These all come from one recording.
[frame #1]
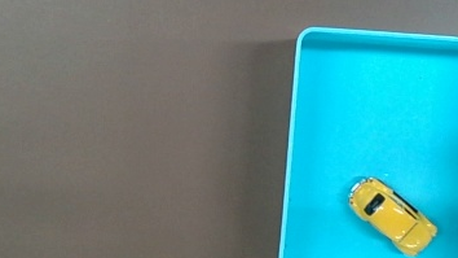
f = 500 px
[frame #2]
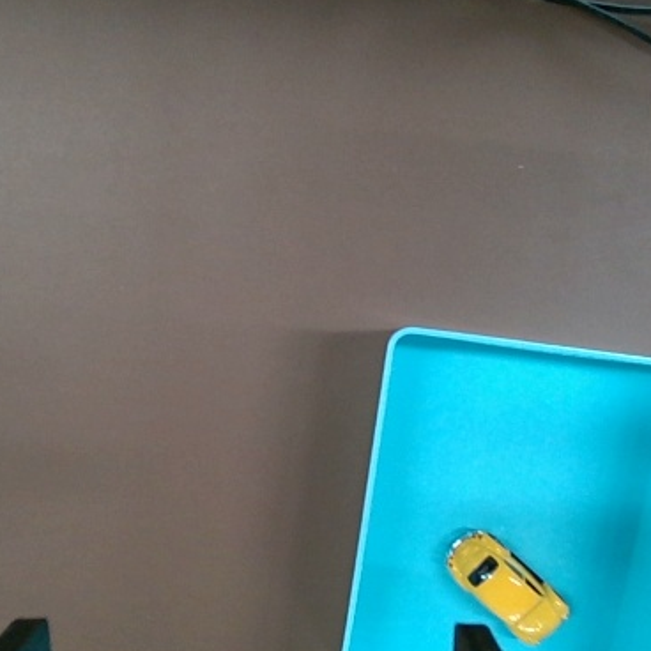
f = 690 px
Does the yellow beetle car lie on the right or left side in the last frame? right
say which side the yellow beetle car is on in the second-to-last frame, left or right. right
